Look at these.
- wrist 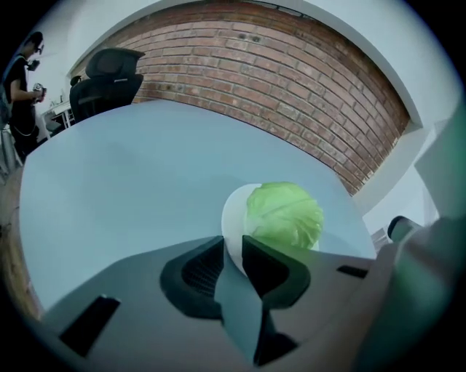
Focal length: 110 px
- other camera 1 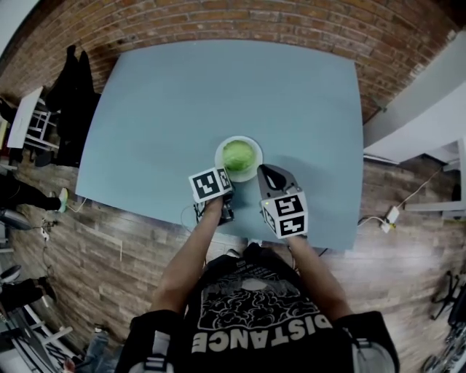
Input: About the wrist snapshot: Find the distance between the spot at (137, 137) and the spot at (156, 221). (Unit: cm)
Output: 22.0
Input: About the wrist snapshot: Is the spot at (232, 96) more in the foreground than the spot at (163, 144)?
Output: No
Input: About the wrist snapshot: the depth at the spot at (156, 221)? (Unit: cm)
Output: 10.2
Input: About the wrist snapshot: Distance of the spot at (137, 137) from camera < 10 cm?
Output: No
